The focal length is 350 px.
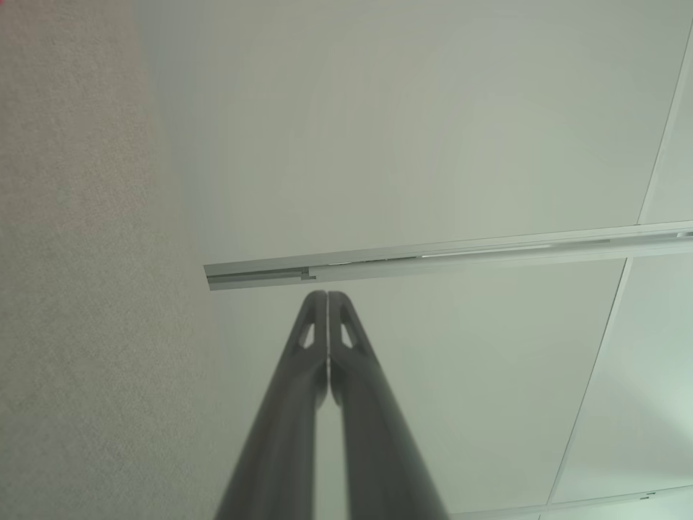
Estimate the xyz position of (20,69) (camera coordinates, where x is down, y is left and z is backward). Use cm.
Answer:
(-10.5, 17.9, -18.4)

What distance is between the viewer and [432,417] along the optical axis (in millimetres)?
1039

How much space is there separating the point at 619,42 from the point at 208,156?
786mm

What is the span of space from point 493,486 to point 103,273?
1423 mm

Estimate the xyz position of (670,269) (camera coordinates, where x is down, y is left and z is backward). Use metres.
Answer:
(0.024, -0.822, -0.899)

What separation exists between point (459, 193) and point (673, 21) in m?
0.478

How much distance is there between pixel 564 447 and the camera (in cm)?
115.5

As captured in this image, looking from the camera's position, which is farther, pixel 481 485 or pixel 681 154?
pixel 481 485

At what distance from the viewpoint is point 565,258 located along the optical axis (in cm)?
84.9

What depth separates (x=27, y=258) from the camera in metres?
0.176

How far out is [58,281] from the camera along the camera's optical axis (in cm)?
19.6

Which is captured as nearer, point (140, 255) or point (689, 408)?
point (140, 255)

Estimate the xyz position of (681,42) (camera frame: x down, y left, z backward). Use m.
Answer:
(-0.405, -0.623, -0.660)

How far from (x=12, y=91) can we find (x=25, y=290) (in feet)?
0.350

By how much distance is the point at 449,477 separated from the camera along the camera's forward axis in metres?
1.161

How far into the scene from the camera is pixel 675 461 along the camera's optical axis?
49.45 inches

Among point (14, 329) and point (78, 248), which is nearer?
point (14, 329)

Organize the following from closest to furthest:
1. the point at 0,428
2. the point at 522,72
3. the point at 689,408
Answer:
the point at 0,428, the point at 522,72, the point at 689,408

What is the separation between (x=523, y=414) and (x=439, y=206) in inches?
29.21

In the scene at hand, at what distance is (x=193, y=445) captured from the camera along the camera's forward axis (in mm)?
345

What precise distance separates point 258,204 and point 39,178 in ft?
1.783

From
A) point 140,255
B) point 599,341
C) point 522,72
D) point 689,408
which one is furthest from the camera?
point 689,408

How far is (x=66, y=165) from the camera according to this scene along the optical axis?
0.703 ft
